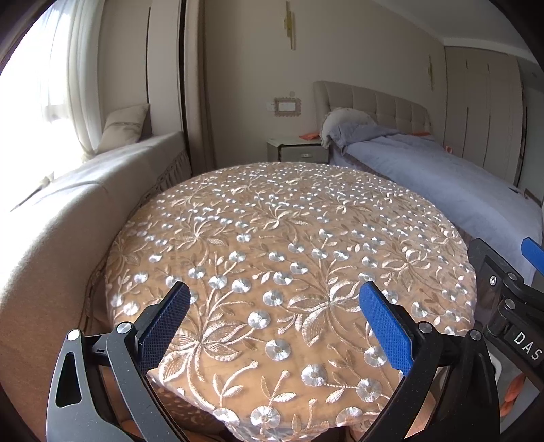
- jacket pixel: Jacket not visible
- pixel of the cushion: x=125, y=125
